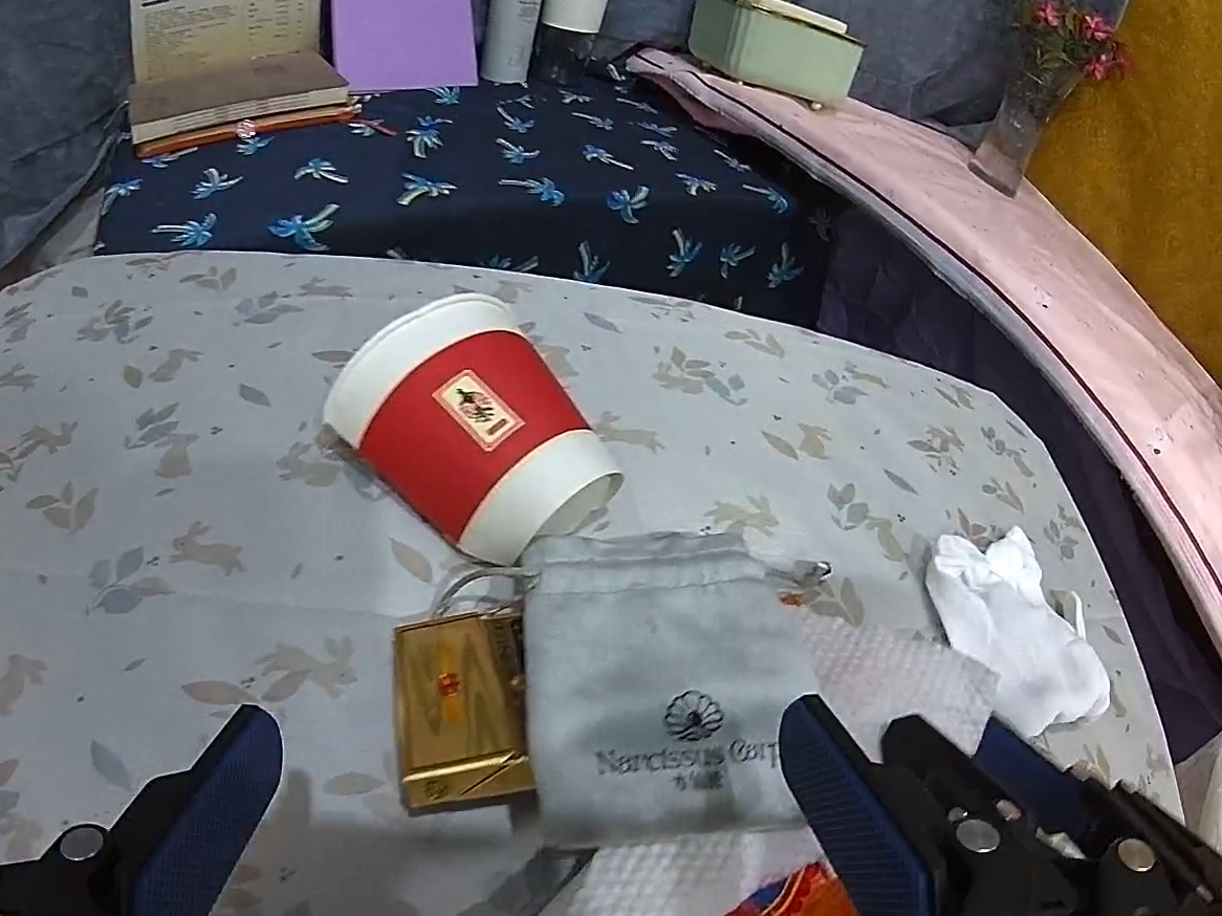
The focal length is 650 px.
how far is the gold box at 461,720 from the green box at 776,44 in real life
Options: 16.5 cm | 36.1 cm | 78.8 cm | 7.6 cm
78.8 cm
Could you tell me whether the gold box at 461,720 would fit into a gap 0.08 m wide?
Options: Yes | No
Yes
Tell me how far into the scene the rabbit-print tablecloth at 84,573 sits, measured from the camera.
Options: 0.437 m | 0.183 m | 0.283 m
0.183 m
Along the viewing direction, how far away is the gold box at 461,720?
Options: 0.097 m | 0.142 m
0.142 m
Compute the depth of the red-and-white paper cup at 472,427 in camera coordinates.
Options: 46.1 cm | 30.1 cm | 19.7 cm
19.7 cm
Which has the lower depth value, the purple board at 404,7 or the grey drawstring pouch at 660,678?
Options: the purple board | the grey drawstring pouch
the grey drawstring pouch
